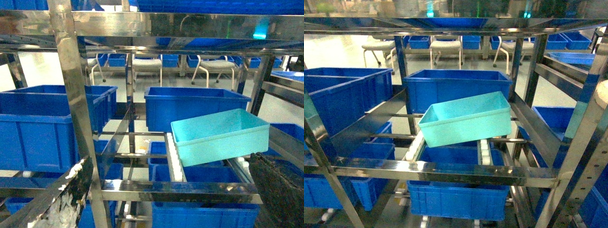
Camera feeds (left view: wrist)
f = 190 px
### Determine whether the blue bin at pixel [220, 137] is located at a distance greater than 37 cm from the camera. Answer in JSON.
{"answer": true}

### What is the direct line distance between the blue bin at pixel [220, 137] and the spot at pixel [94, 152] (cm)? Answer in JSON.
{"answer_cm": 41.1}

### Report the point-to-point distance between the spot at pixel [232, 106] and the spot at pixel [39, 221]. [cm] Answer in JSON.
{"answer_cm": 91.0}

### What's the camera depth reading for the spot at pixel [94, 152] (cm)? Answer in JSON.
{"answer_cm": 43.2}

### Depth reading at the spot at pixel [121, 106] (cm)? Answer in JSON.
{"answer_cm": 120.3}

